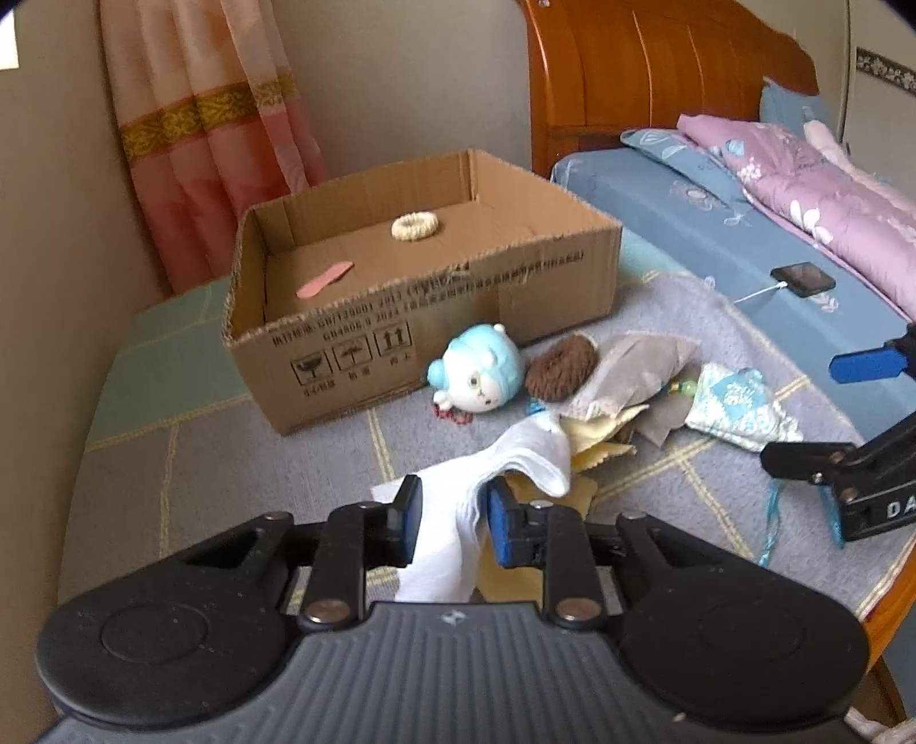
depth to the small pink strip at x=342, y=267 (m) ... 0.355
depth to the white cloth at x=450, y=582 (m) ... 0.128
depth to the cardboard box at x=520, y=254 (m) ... 0.232
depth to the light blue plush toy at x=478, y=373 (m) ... 0.222
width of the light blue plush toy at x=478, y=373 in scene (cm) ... 5.1
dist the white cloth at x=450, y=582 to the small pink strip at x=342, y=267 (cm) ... 29.8
